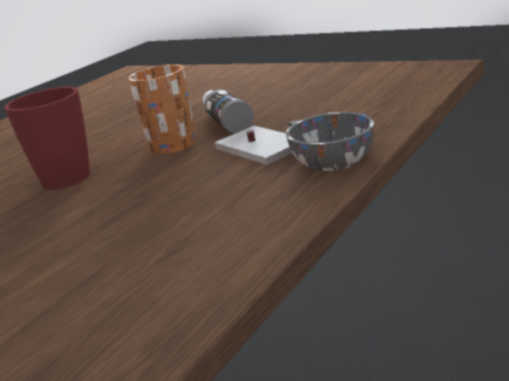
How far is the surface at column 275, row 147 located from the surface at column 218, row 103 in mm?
about 160 millimeters
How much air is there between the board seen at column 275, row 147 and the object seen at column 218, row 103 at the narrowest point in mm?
about 12 millimeters
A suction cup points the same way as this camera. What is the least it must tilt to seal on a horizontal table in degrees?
about 66 deg
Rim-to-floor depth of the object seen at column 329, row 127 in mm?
about 39 millimeters
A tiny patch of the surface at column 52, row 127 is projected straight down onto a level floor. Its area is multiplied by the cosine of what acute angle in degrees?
about 85 deg
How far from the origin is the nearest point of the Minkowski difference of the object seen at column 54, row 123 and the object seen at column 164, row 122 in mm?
about 75 millimeters
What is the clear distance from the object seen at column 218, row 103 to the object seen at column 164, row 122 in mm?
about 37 millimeters
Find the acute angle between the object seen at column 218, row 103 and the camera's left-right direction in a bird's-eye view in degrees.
about 68 deg
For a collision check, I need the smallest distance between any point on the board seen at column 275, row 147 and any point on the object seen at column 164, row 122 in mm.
about 50 millimeters
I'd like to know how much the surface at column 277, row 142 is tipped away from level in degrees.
about 0 deg
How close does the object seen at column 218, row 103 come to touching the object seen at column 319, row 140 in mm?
about 139 millimeters
